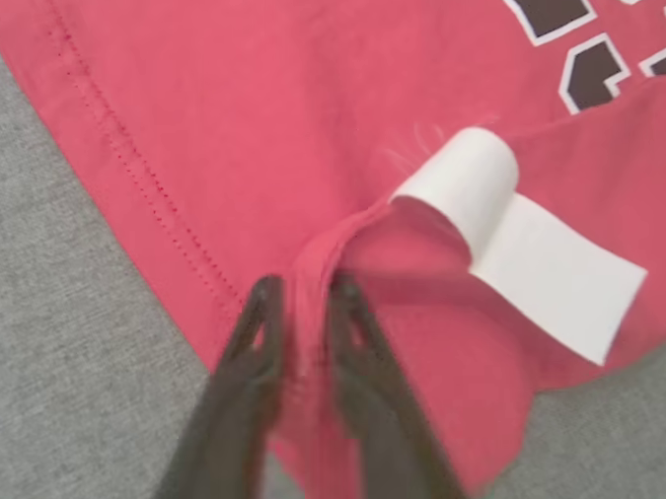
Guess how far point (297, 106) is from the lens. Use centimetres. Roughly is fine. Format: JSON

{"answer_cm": 14}

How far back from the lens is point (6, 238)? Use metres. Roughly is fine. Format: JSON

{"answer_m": 0.12}

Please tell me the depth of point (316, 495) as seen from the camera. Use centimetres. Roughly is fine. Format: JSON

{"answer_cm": 12}

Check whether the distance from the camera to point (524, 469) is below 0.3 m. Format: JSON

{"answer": true}

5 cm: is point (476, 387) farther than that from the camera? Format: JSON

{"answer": true}

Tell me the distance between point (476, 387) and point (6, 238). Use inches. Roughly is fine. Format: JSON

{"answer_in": 5}

